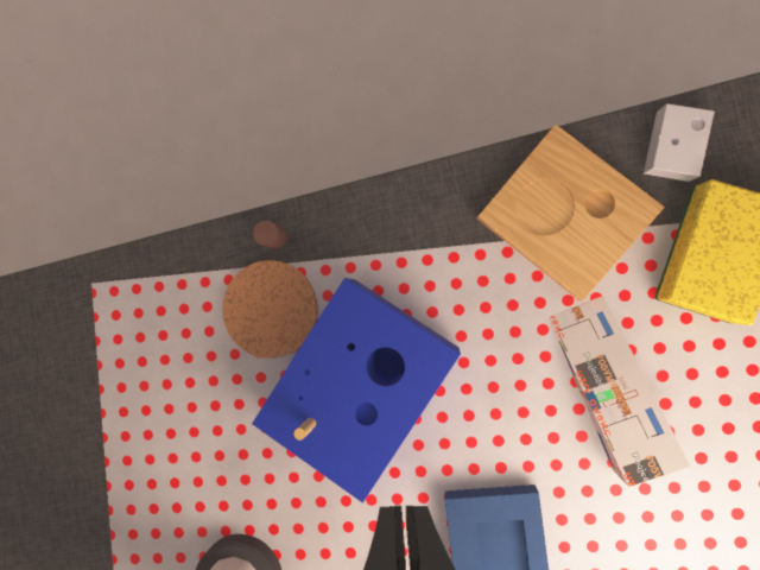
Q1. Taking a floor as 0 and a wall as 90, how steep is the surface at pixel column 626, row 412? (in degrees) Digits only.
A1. 14

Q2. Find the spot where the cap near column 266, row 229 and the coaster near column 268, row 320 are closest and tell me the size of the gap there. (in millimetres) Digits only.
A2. 13

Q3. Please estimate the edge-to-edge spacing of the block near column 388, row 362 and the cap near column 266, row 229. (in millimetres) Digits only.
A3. 83

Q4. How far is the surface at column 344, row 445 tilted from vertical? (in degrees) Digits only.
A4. 90

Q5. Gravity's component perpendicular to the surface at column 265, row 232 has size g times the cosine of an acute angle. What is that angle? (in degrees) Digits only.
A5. 0

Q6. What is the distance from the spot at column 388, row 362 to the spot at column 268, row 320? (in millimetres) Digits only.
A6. 133

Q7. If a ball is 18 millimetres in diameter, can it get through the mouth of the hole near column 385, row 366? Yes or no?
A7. yes

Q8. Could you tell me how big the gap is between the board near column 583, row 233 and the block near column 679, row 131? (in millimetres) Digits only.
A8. 19

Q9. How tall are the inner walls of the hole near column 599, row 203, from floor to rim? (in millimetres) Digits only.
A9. 8

